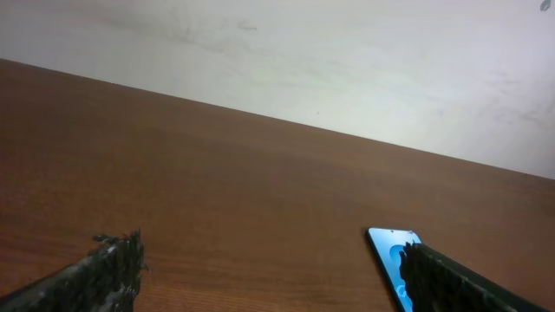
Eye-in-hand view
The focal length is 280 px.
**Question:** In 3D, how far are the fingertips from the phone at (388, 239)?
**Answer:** 30.8 cm

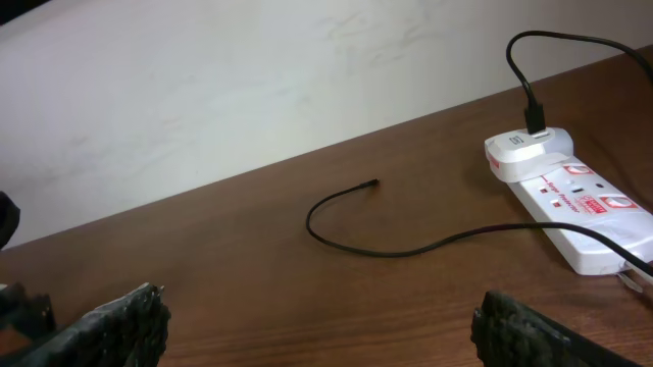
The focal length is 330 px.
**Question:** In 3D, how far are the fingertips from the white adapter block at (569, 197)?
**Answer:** 28.6 cm

